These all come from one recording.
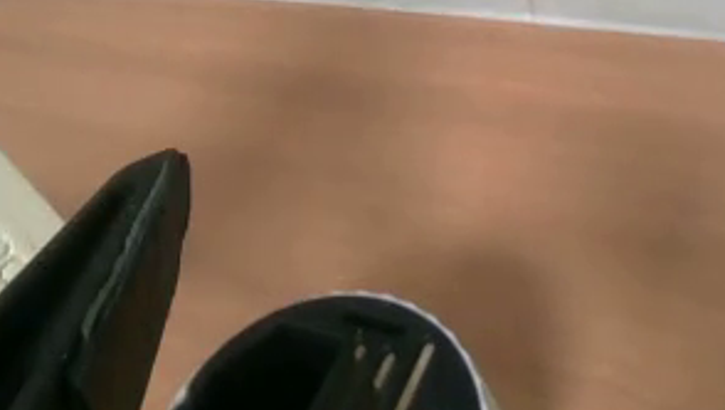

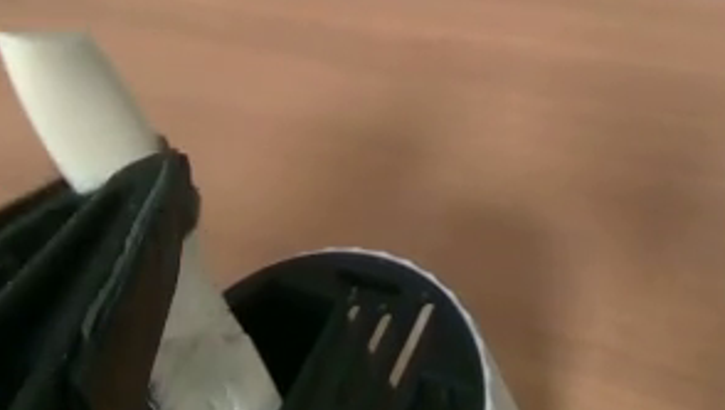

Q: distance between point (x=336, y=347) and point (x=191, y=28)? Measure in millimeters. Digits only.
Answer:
633
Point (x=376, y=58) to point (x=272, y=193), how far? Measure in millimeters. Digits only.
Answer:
170
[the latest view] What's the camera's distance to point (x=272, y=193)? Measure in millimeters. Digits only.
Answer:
693
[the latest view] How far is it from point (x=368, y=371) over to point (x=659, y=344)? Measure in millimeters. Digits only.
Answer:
268
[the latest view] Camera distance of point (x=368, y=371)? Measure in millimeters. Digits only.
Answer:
315
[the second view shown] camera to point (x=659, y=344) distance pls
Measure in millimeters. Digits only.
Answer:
503
